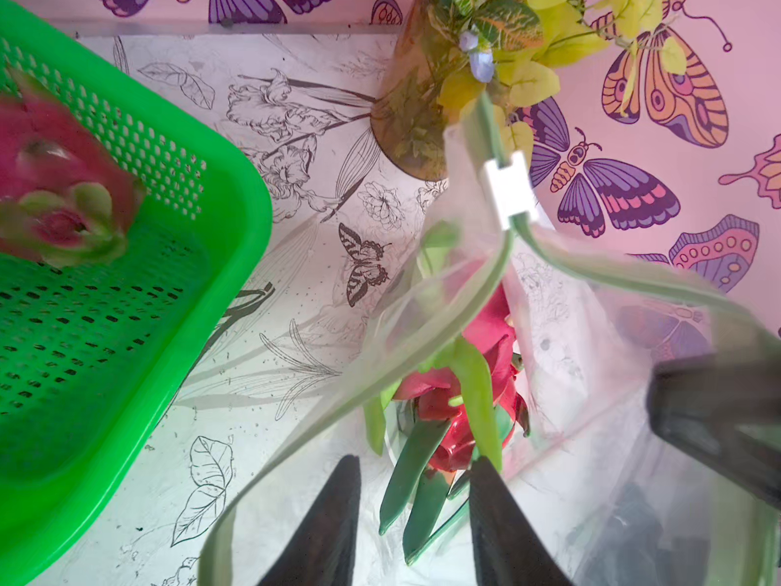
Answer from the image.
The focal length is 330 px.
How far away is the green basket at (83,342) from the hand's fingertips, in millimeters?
Estimated at 283mm.
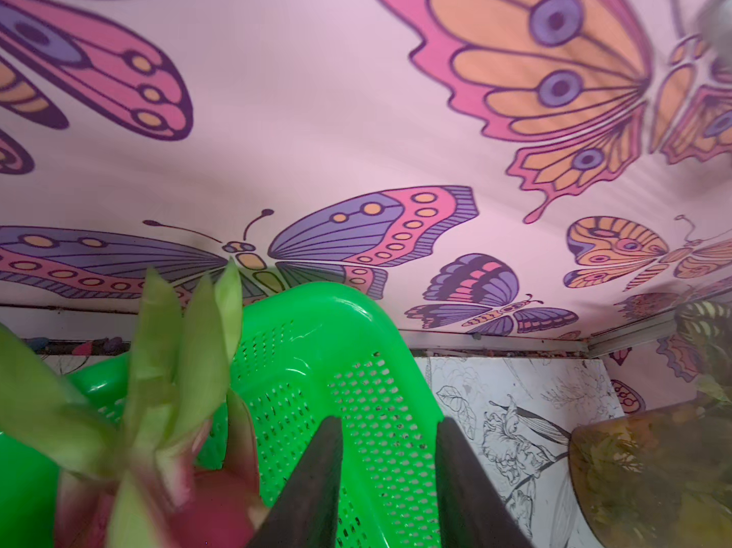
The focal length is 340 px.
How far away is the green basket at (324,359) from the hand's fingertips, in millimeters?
Estimated at 206mm.
